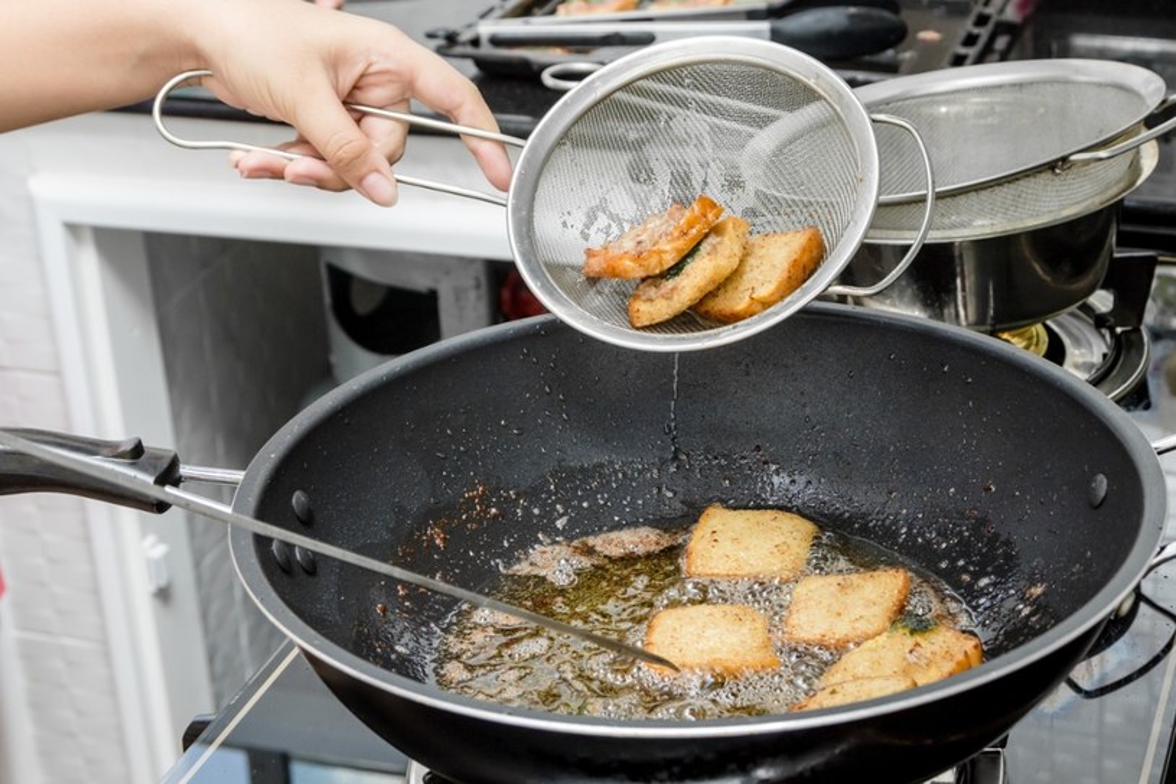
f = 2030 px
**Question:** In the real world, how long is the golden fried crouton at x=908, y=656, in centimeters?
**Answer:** Measured along its longest side, the golden fried crouton at x=908, y=656 is about 6.5 centimeters.

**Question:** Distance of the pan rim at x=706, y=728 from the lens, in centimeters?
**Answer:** From where the picture was taken, the pan rim at x=706, y=728 is about 70.0 centimeters away.

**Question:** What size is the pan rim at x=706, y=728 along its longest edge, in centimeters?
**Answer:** Judging from the image, the pan rim at x=706, y=728 is about 33.4 centimeters long.

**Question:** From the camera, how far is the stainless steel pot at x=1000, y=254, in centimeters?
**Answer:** In this image, the depth of the stainless steel pot at x=1000, y=254 is roughly 101.6 centimeters.

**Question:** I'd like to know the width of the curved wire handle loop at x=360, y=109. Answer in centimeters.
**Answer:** The curved wire handle loop at x=360, y=109 has a width of 3.4 centimeters.

